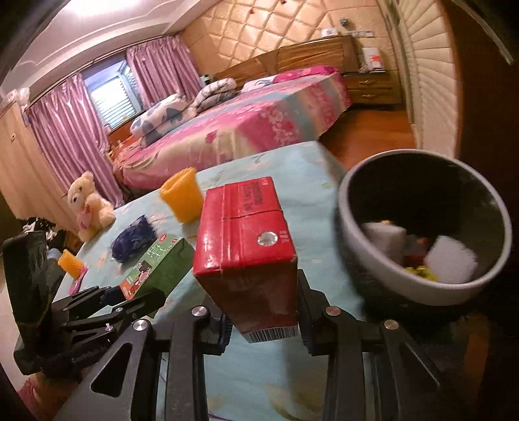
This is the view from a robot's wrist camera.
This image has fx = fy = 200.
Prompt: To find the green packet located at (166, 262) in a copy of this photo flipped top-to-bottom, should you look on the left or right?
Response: left

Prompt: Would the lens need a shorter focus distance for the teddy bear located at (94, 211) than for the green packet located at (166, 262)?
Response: no

